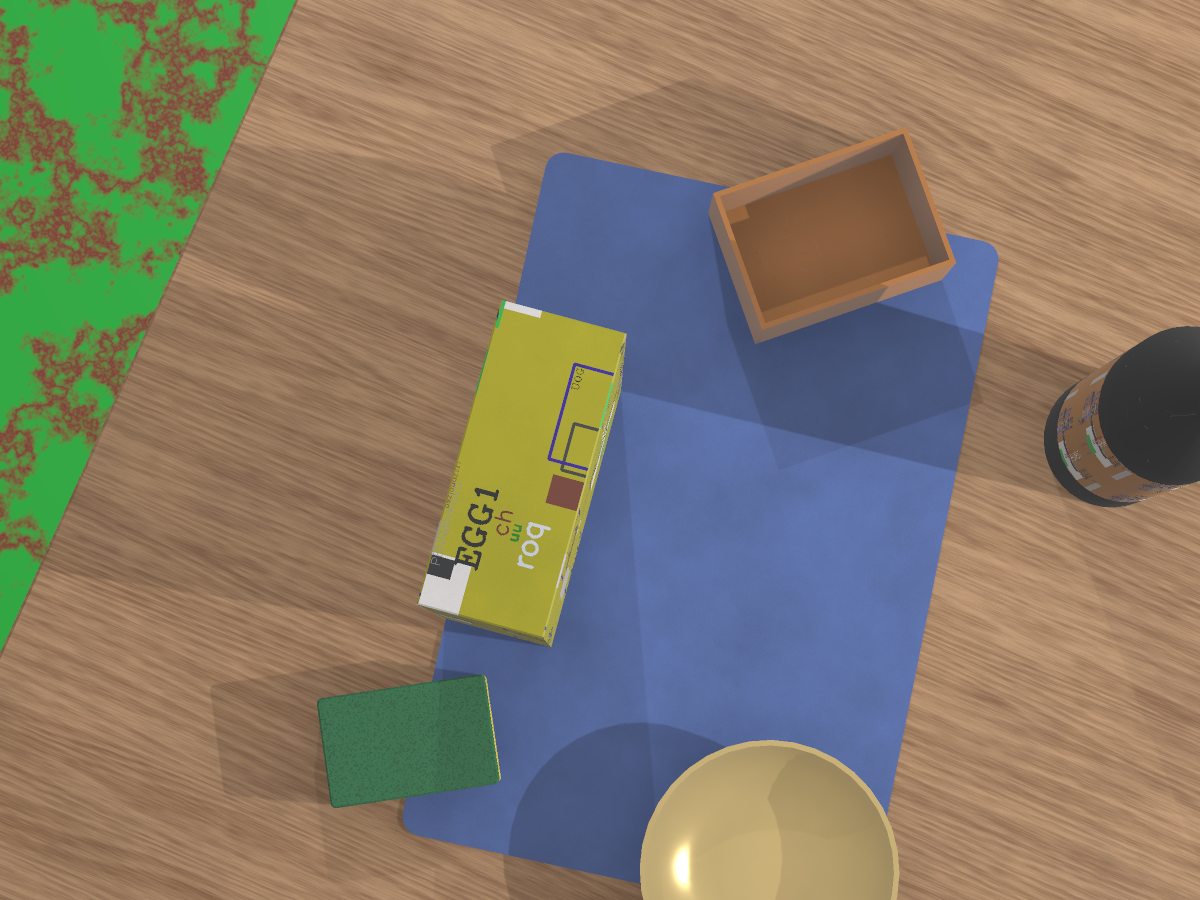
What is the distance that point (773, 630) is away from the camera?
54.30 inches

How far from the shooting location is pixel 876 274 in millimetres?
1396

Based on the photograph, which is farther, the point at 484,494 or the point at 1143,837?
the point at 1143,837

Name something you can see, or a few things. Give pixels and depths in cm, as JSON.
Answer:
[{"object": "sponge", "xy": [408, 741], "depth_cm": 134.7}]

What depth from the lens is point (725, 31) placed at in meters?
1.414

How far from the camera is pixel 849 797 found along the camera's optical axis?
1350 millimetres

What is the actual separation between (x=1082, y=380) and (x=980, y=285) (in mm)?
92

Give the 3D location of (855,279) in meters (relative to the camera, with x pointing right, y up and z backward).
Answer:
(0.146, 0.097, -1.396)

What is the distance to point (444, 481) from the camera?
1.388 meters

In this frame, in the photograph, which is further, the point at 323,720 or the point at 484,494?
the point at 323,720

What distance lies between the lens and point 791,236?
4.587ft

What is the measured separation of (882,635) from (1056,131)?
307 mm

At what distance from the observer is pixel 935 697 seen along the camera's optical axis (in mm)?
1377

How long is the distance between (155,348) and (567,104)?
0.899ft

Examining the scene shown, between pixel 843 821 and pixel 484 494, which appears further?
pixel 843 821

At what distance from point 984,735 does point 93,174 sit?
3.434 feet

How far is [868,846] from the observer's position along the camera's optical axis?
4.431 feet

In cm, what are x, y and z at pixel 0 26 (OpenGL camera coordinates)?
(-51.6, 36.4, -210.7)
